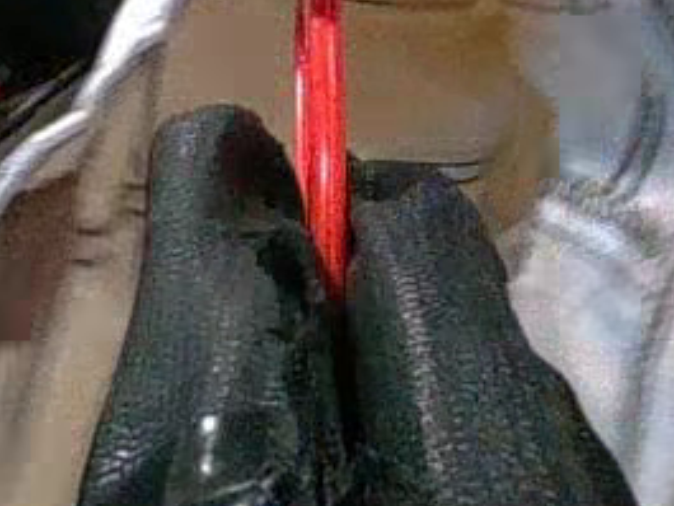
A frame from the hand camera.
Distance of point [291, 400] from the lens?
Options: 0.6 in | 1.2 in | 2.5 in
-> 2.5 in
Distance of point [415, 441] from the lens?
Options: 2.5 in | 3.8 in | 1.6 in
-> 2.5 in
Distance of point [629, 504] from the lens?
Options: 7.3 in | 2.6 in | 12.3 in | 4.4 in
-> 2.6 in
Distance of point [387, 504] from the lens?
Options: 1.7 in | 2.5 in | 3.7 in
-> 2.5 in
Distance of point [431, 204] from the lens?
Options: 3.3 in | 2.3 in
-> 3.3 in
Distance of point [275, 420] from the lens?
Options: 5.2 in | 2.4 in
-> 2.4 in
